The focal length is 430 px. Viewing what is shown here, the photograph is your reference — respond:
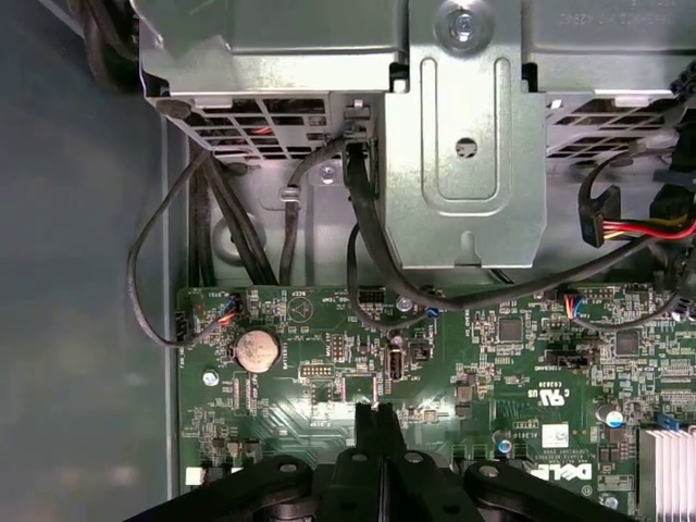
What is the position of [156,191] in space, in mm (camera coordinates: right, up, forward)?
(-86, 35, 194)

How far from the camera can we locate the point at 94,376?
14.5 centimetres

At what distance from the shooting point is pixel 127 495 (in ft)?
0.547

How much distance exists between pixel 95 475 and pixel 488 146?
16.8 cm

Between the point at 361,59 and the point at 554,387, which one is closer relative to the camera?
the point at 361,59

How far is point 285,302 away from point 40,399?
0.360 feet

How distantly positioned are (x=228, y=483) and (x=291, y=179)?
15.5 cm

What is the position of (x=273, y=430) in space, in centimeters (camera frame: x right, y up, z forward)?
(-3.6, -7.9, 21.2)

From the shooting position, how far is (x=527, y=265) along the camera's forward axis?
0.130 metres

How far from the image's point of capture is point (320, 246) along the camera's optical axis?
0.741 ft

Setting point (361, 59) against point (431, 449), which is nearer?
point (361, 59)

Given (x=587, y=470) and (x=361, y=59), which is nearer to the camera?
(x=361, y=59)

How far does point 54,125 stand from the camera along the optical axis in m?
0.128

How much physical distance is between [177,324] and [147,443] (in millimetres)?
53

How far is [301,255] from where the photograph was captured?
0.226 m

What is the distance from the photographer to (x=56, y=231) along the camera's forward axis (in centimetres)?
12.8

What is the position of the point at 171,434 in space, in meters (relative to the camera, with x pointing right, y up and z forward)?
(-0.084, -0.080, 0.206)

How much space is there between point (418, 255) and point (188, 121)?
0.096 m

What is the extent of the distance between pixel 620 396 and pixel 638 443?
0.025 meters

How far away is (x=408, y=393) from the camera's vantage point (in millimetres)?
212

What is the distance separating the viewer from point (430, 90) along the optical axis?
12.7cm
